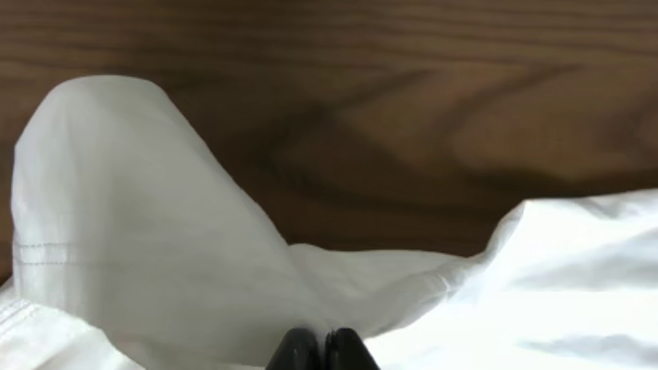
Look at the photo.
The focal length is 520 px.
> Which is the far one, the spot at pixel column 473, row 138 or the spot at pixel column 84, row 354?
the spot at pixel column 473, row 138
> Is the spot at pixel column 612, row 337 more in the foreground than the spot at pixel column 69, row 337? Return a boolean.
false
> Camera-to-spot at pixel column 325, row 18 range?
26.8 centimetres
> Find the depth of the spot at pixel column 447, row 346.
24.3 centimetres
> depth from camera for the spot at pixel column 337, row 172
25.4 centimetres
